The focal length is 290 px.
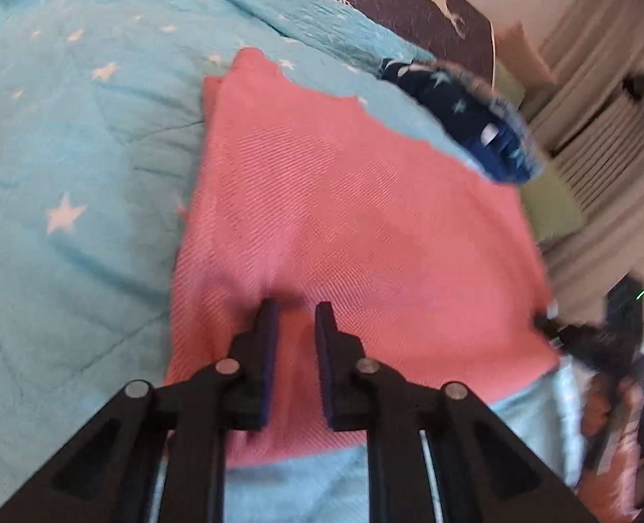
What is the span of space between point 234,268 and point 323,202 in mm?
65

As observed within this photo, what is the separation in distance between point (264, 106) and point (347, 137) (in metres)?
0.07

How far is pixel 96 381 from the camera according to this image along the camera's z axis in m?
0.07

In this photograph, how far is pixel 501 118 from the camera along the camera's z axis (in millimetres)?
340

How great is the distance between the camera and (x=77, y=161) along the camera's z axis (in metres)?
0.10

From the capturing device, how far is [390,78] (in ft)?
1.67

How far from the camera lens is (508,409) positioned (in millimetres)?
164

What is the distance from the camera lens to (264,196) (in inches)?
5.07

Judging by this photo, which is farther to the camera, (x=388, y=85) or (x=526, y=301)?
(x=388, y=85)

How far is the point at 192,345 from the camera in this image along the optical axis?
0.290 feet

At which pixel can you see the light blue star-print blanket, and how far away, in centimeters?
(45, 176), 8.7 centimeters

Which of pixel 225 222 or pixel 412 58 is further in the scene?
pixel 412 58

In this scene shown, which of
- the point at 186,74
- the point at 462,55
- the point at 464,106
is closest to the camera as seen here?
the point at 186,74

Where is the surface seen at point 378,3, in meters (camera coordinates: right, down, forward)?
(0.199, -0.776, 0.622)

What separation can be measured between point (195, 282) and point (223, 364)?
0.03 metres

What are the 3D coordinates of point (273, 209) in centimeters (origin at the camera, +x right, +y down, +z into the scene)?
(-2.2, -2.3, 12.9)

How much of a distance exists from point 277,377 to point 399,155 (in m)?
0.20

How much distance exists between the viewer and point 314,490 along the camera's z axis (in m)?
0.09
